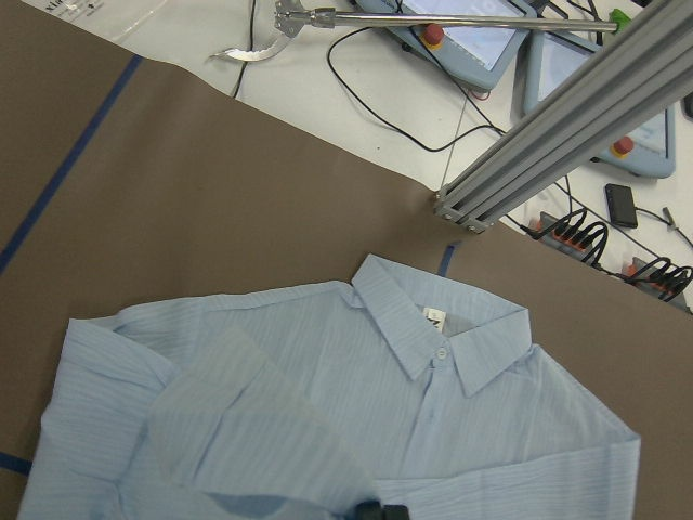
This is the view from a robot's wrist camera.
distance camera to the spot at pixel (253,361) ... 451 millimetres.
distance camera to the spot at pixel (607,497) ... 535 millimetres.
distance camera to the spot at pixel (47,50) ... 506 millimetres.
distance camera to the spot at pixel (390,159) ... 719 millimetres.
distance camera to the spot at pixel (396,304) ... 535 millimetres.
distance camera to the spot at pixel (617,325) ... 622 millimetres.
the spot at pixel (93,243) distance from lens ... 463 millimetres.
